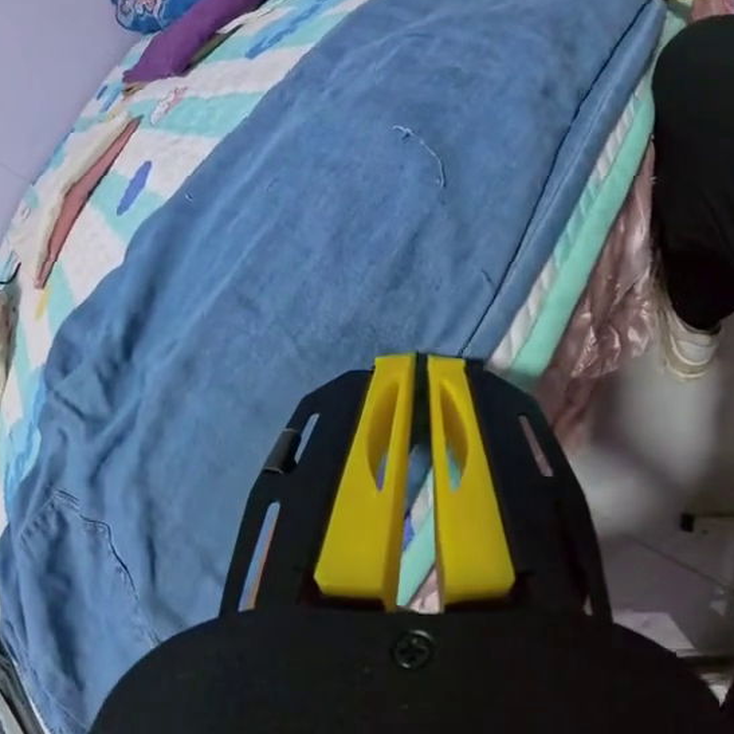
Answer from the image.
Q: How far back from the lens is the surface at 723,297? Reply in plain English.
A: The estimated depth of the surface at 723,297 from the camera is 0.357 metres.
Q: Let me know the depth of the surface at 727,362. Reply in plain English.
A: The depth of the surface at 727,362 is 0.590 metres.
Q: Could you estimate how far the surface at 655,358 is from the camera? Reply in plain English.
A: The depth of the surface at 655,358 is 0.675 metres.
Q: What's the z-distance of the surface at 426,43 from the camera? Reply in plain English.
A: The camera is separated from the surface at 426,43 by 0.248 metres.
Q: How far off is the surface at 676,149 from the surface at 655,358? Reply in plain English.
A: Measured point to point, the surface at 655,358 and the surface at 676,149 are 0.617 metres apart.
Q: distance from camera to the surface at 507,145? Reply in plain English.
A: The surface at 507,145 is at a depth of 0.213 metres.
